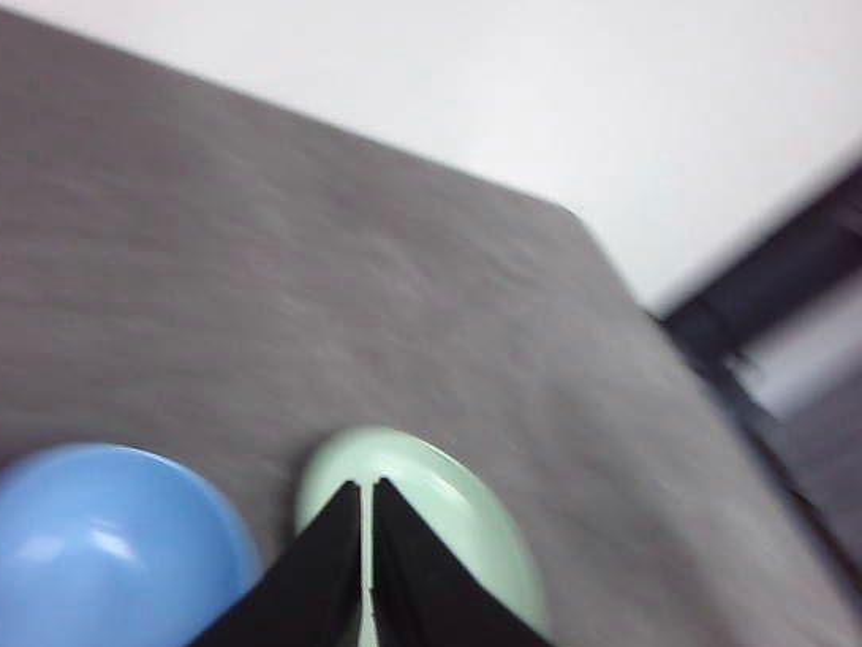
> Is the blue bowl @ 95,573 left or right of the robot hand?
left
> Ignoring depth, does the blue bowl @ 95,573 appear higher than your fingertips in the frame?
no
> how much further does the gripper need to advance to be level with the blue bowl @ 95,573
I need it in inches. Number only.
7.8
